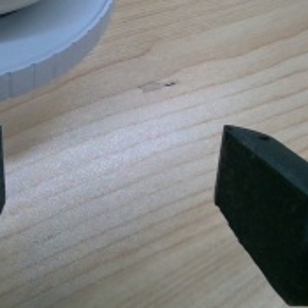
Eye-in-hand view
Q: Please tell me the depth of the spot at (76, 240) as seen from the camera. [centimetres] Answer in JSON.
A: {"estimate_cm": 12.4}
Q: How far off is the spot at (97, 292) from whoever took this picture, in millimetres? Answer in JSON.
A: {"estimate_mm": 119}
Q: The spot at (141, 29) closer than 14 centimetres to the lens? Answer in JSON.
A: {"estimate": false}
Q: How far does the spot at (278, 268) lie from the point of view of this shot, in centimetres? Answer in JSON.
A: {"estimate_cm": 8.5}
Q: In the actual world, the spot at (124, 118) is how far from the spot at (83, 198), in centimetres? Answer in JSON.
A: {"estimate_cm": 3.8}
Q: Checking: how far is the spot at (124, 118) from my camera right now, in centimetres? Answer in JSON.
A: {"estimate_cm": 15.3}
